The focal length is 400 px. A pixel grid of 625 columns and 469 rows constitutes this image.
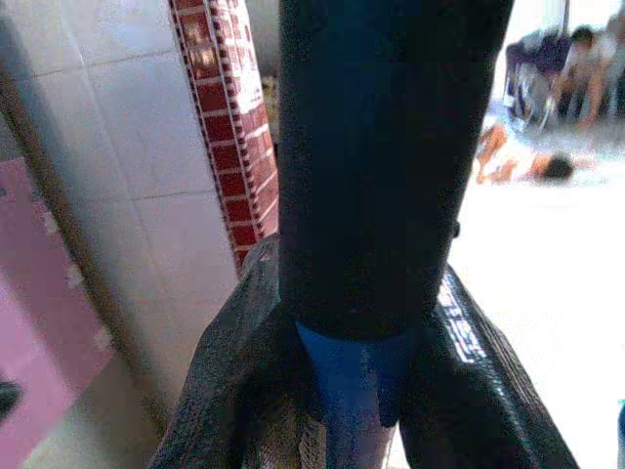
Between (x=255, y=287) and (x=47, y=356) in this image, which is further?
(x=47, y=356)

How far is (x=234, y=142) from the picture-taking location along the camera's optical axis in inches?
25.81

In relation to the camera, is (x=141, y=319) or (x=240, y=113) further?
(x=141, y=319)

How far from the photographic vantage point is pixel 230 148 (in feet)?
2.173

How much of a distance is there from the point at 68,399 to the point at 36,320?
5.73 inches

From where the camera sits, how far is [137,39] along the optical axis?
63.7 centimetres

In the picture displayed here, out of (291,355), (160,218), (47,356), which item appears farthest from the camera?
(160,218)

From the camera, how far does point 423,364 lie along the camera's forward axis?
6.2 centimetres

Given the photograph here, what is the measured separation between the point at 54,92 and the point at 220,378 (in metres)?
0.842

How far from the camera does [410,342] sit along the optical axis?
6.1cm

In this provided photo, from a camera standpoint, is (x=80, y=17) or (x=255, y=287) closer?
(x=255, y=287)

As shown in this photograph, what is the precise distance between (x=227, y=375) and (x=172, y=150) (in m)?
0.709

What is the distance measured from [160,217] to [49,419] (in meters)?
0.370

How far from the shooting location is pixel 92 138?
0.737 metres

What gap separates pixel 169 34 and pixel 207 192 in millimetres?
259

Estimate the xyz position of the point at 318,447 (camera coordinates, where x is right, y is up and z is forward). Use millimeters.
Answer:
(1, -40, 73)

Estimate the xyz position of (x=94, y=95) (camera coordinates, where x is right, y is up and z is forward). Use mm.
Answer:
(-386, 234, 699)

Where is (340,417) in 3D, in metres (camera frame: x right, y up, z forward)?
(0.005, -0.032, 0.067)

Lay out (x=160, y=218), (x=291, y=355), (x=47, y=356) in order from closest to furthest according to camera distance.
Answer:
(x=291, y=355), (x=47, y=356), (x=160, y=218)

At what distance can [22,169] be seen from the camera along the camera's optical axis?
0.642 meters

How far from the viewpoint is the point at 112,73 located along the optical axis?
0.672m

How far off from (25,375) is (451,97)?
0.732 m

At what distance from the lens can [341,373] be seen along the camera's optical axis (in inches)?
2.44
